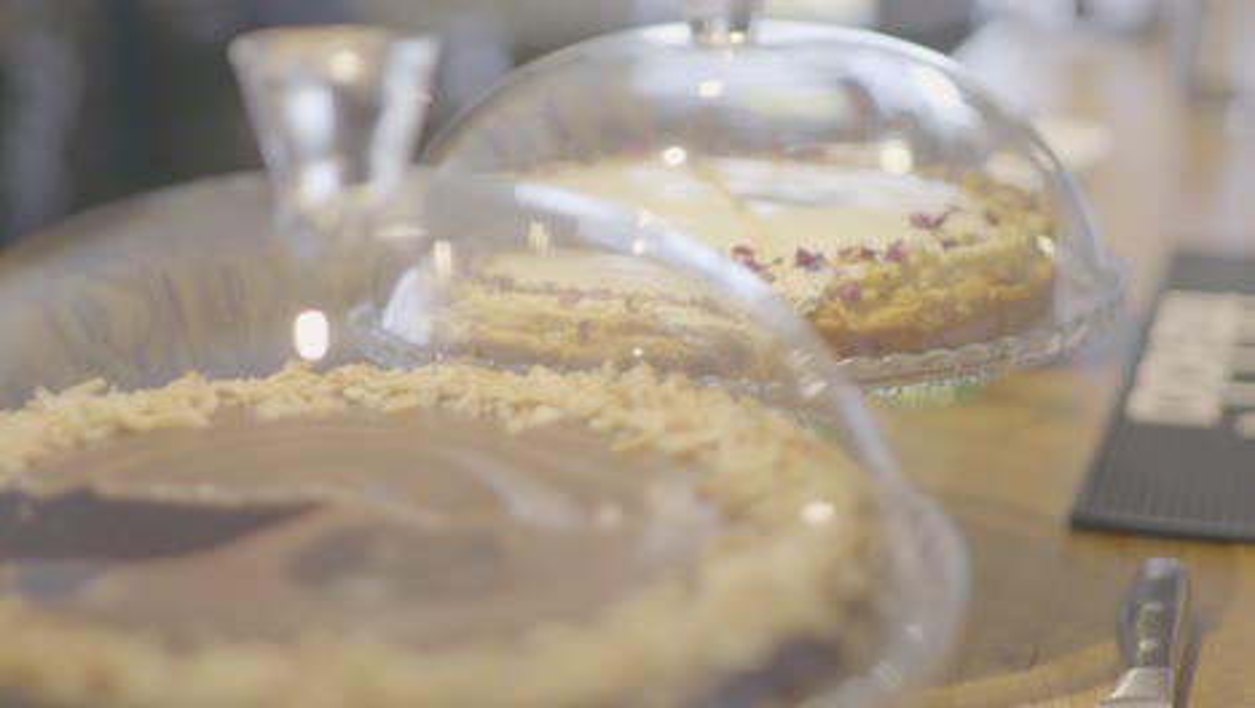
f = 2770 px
1. The serving utensil handle near x=1154, y=615 and the layered cream cake near x=854, y=240: distance? (in millimeters)
About 203 mm, straight-line.
2. If I'm looking through this camera, how far away is the spot at pixel x=829, y=588? (in millimeters)
It's about 887 mm away.
3. Is the serving utensil handle near x=1154, y=615 less than 720 mm out from the lens? (yes/no)
no
4. Is it the layered cream cake near x=854, y=240 or the spot at pixel x=331, y=561 that's farther from the camera?
Probably the layered cream cake near x=854, y=240.
5. Quick one: the spot at pixel x=1055, y=449 nearer the lens than the spot at pixel x=159, y=250? (yes/no)
no
